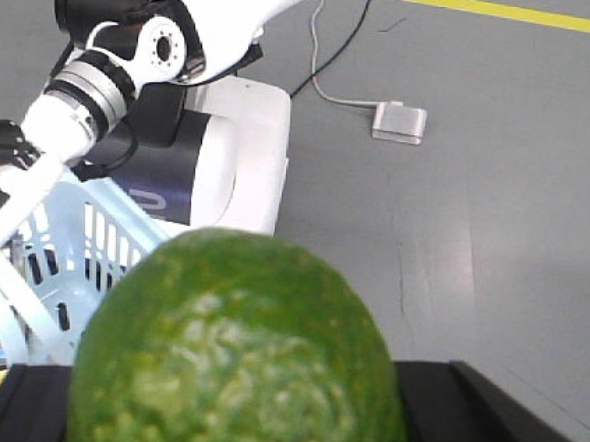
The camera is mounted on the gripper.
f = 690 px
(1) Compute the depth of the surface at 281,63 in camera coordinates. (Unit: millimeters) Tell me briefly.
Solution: Close to 1768 millimetres.
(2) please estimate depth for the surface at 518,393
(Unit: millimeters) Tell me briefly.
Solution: Roughly 1354 millimetres.
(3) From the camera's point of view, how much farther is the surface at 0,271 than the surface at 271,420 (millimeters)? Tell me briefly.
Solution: Around 437 millimetres, I think.
